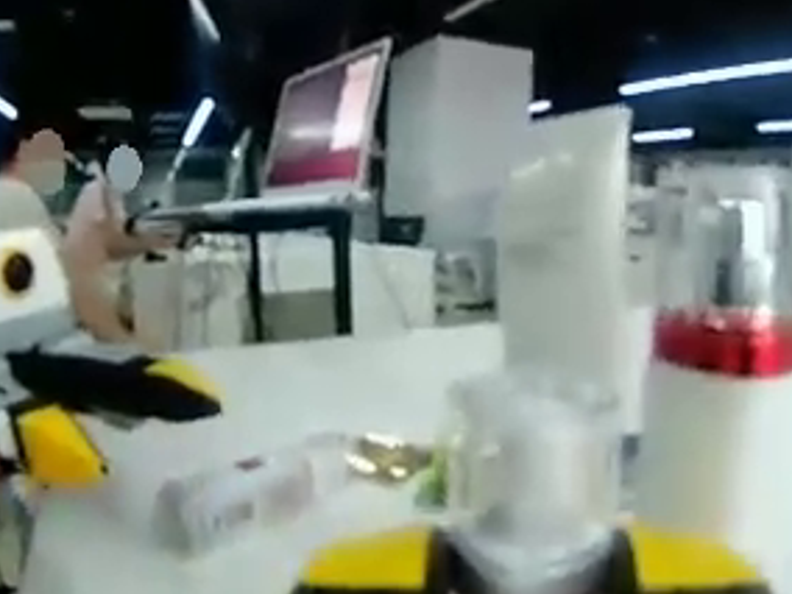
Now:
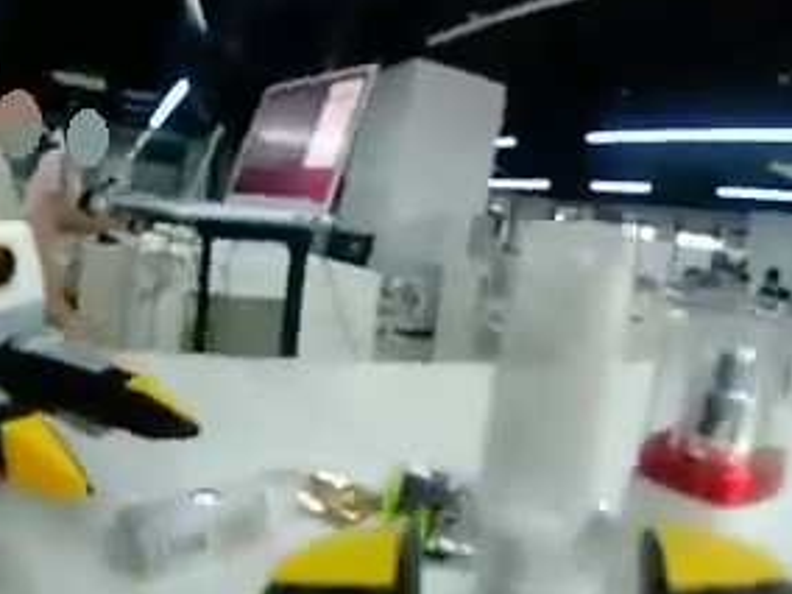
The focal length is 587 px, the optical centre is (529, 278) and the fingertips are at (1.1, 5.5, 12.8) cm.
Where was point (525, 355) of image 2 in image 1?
[520, 256]
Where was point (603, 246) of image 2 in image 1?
[581, 137]
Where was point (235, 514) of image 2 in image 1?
[280, 482]
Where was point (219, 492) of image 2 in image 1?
[263, 461]
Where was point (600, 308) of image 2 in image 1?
[592, 203]
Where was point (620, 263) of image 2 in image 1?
[605, 156]
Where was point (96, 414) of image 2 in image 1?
[129, 407]
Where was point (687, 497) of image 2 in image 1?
[712, 375]
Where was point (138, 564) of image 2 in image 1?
[182, 542]
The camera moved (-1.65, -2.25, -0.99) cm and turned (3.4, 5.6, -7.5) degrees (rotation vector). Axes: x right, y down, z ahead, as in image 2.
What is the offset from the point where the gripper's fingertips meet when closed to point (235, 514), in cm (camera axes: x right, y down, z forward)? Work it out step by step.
Same point in image 1: (280, 482)
Lens distortion: too large to triangulate
Estimated depth: about 25.8 cm
Right of the camera: about -15.2 cm
Down from the camera: about 12.2 cm
Offset = (right, down, depth) - fingertips = (-15.2, 12.2, 25.8) - (1.1, 5.5, 12.8) = (-16.3, 6.7, 13.0) cm
Is that point where the fingertips would close? no
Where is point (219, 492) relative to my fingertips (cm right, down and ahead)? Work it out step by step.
Same point in image 1: (263, 461)
Lens distortion: too large to triangulate
Estimated depth: about 26.4 cm
Right of the camera: about -16.4 cm
Down from the camera: about 11.3 cm
Offset = (right, down, depth) - fingertips = (-16.4, 11.3, 26.4) - (1.1, 5.5, 12.8) = (-17.5, 5.8, 13.6) cm
Is that point where the fingertips would close? no
